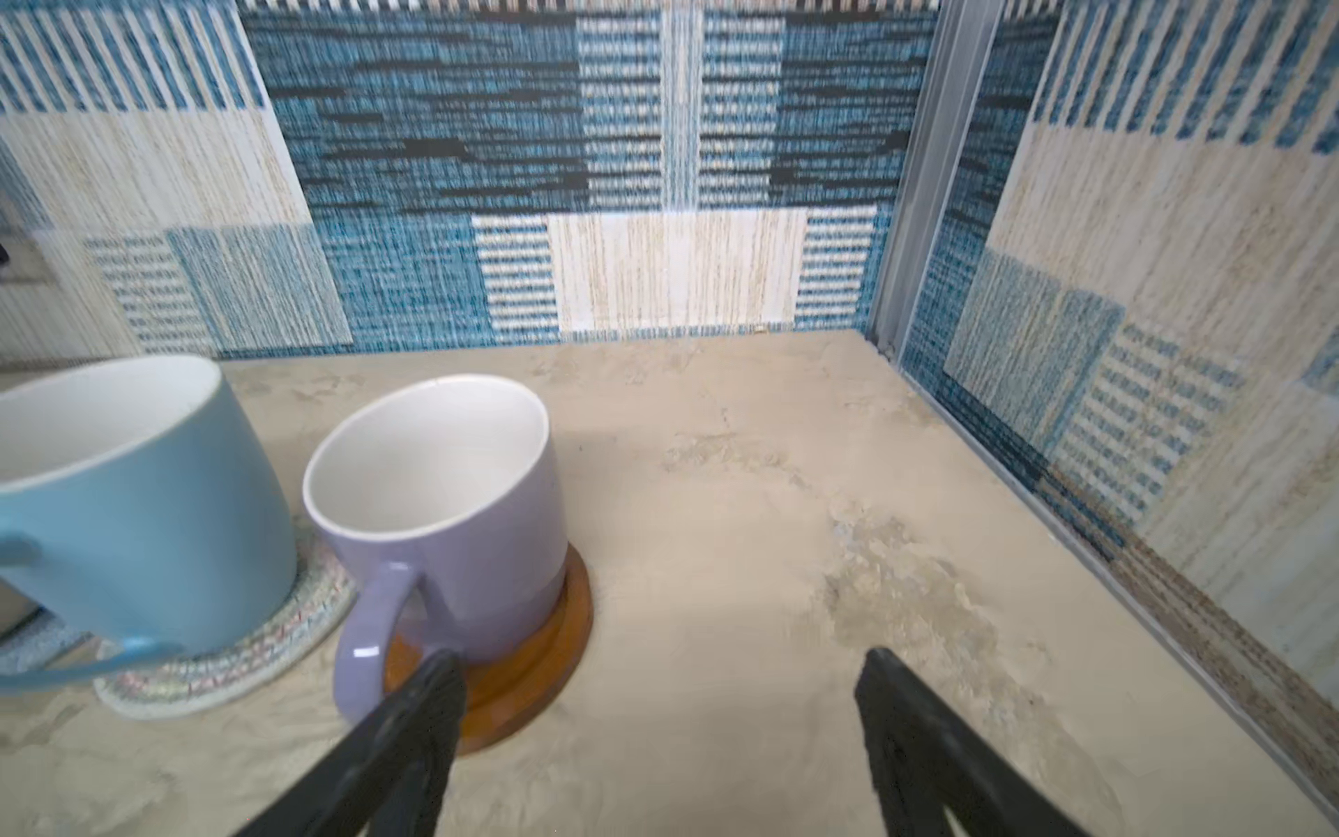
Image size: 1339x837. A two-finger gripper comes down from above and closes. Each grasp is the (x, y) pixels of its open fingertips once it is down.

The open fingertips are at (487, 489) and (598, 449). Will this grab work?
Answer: Yes

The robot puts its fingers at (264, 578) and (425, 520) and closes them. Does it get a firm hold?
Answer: Yes

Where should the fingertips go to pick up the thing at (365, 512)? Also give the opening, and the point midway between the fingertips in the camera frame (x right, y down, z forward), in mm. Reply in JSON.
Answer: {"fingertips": [[329, 611], [580, 507]], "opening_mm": 90, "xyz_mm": [-73, 50, 177]}

